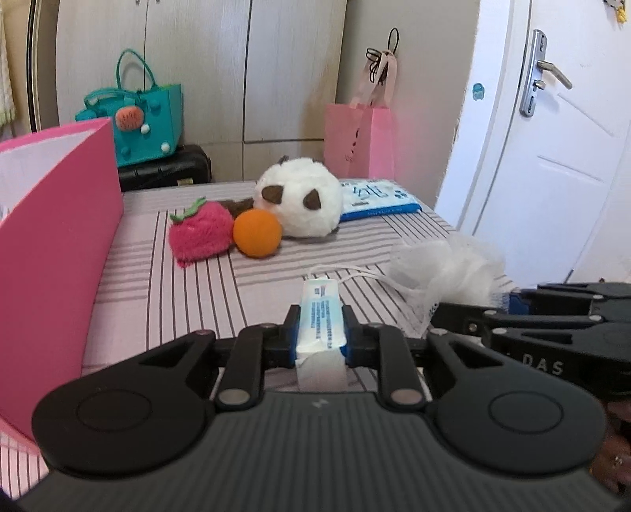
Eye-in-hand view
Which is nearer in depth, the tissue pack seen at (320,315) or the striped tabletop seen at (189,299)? tissue pack
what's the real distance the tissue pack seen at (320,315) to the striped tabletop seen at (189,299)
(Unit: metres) 0.127
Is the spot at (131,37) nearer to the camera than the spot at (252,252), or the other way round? spot at (252,252)
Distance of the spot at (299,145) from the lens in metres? 1.119
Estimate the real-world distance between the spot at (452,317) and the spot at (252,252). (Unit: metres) 0.166
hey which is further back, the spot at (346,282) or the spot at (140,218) spot at (140,218)
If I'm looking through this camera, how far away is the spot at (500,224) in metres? 0.681
